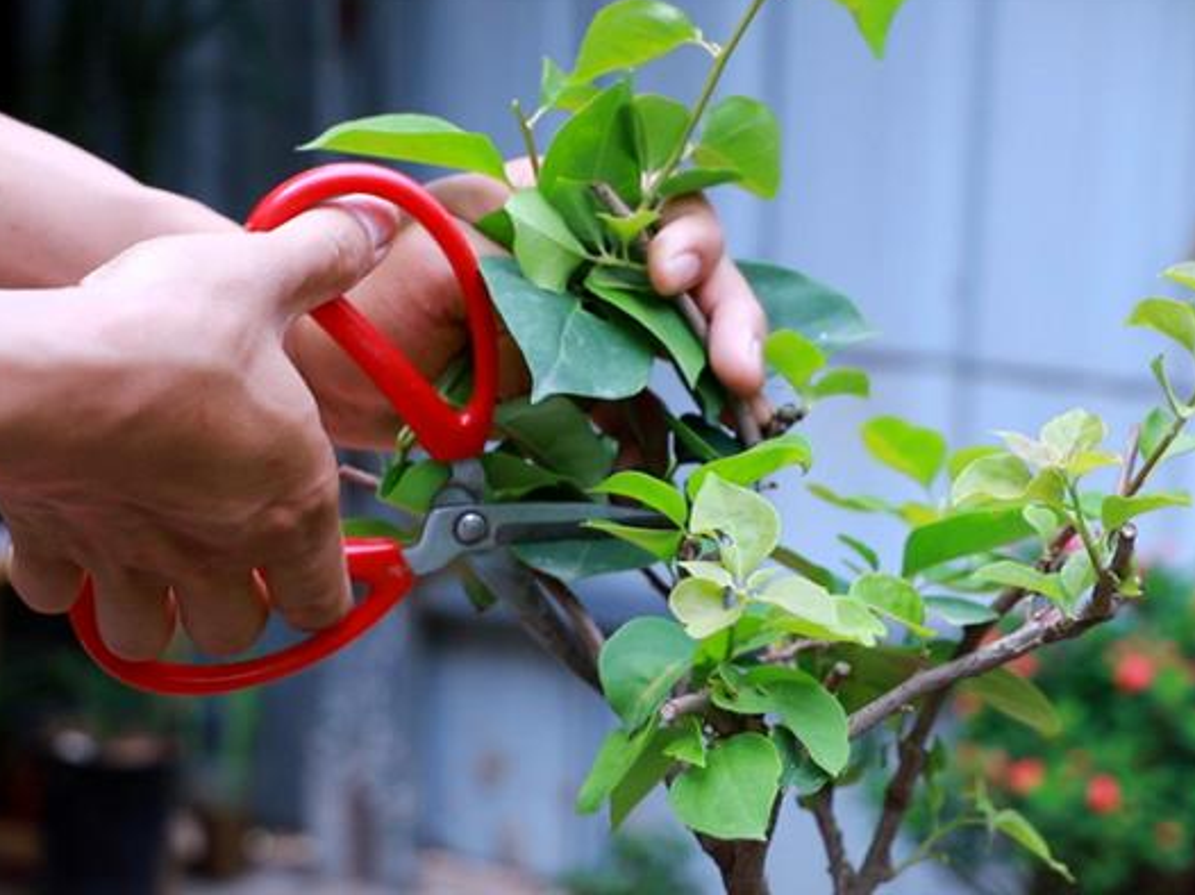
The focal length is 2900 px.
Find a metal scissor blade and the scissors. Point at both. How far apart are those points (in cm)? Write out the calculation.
Metal scissor blade: pixel (512, 528), depth: about 67.5 cm
Scissors: pixel (430, 428), depth: about 67.8 cm
Gap across the image: about 3.0 cm
Depth gap = 67.8 - 67.5 = 0.3 cm
Straight-line distance = sqrt(gap across the image^2 + depth gap^2) = sqrt(3.0^2 + 0.3^2) = 3.0 cm
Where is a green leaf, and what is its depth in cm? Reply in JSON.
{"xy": [414, 141], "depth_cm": 64.6}
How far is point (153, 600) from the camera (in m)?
0.635
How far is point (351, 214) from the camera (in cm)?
64.3
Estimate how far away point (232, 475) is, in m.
0.586
